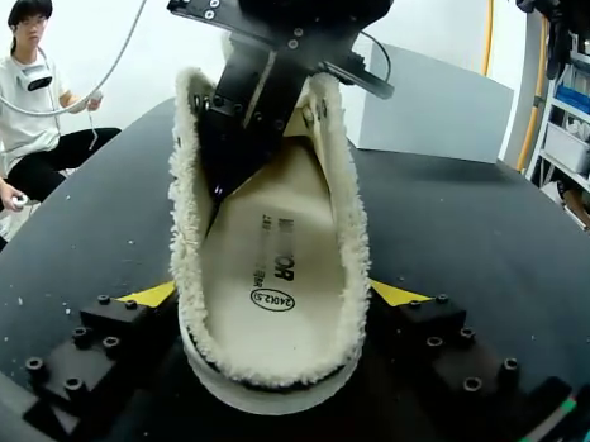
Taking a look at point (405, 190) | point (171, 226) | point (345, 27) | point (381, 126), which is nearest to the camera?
point (345, 27)

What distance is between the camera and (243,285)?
0.104m

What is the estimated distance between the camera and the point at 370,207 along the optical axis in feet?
0.717

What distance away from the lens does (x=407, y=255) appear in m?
0.171

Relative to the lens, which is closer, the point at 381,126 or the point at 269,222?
the point at 269,222

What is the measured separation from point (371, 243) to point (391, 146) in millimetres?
211

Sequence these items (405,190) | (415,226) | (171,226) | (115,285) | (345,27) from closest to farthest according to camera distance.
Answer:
1. (345,27)
2. (115,285)
3. (171,226)
4. (415,226)
5. (405,190)

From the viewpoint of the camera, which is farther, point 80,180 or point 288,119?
point 80,180

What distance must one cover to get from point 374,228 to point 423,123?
0.221 meters

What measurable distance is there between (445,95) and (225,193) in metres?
0.327

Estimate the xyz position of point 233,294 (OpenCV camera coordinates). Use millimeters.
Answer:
(-23, 29, 98)

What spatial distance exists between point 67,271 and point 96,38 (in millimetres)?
1498

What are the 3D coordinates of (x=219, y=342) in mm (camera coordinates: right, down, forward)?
(-22, 38, 74)

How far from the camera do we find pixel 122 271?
0.130m

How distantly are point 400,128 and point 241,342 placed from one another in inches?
13.13

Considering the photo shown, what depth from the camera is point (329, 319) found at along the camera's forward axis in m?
0.090

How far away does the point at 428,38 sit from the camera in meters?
1.041

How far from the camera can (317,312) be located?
9.5 centimetres

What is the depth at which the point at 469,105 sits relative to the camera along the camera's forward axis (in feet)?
1.005

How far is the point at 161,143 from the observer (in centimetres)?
29.8

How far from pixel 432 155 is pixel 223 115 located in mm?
332

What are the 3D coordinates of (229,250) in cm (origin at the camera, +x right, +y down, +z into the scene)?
(-3.0, 1.4, 12.2)

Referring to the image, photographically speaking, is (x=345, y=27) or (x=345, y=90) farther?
(x=345, y=90)
